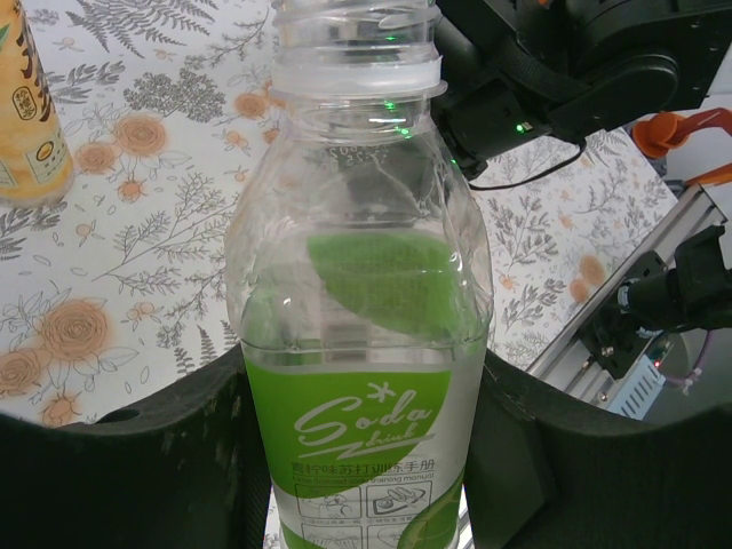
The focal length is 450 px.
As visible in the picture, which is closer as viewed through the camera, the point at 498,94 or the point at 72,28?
the point at 498,94

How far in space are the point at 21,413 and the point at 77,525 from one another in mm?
318

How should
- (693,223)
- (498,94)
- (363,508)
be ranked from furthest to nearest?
1. (693,223)
2. (498,94)
3. (363,508)

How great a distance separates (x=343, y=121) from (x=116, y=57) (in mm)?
417

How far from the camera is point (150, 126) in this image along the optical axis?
388 millimetres

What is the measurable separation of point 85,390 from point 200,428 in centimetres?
29.0

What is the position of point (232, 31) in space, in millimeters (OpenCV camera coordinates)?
(-132, -250, 455)

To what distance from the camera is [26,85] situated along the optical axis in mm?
241

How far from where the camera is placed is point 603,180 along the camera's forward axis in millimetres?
610

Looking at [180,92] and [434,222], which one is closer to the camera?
[434,222]

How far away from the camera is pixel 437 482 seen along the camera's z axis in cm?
10.2

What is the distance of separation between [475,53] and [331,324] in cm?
20.5

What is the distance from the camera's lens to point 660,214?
0.635 metres

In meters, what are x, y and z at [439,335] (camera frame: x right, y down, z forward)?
(0.015, 0.011, 0.084)

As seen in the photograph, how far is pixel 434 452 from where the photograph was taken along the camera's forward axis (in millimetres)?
96

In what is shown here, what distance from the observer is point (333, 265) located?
3.22 inches

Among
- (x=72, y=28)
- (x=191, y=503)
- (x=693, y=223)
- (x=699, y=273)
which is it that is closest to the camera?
(x=191, y=503)

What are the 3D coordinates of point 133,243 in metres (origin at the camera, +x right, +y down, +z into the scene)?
(-0.180, -0.026, 0.351)

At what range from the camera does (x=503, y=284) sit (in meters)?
0.480

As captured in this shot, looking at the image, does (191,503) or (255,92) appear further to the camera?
(255,92)

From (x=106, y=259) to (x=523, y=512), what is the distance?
13.74 inches

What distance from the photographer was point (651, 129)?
712mm

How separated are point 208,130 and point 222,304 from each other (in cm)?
16.5
